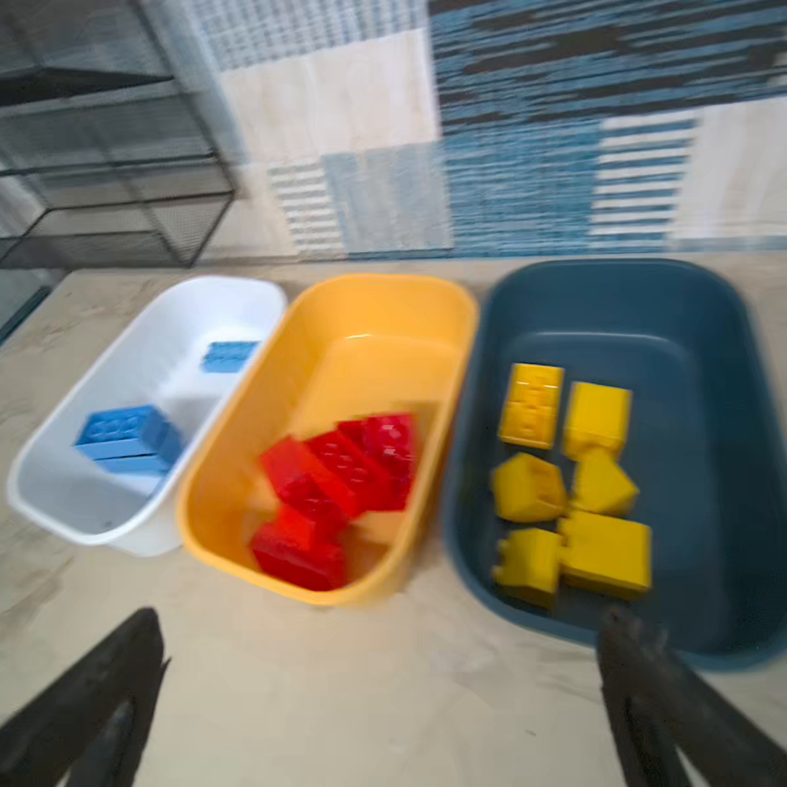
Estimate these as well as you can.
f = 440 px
Test item: indicate whether the white tub near (x=94, y=506) is located left or right of the gripper.
Left
How far does the TCP still need to travel forward to reach the level of the yellow-orange tub near (x=369, y=345), in meters? Round it.
0.32 m
How far should the end effector advance along its axis to be level with the blue lego near (x=225, y=359), in meters? Round it.
0.35 m
Within 0.04 m, is the end effector aimed at the yellow-orange tub near (x=369, y=345)?
No
The blue lego near (x=225, y=359): left or right of the hand?
Left
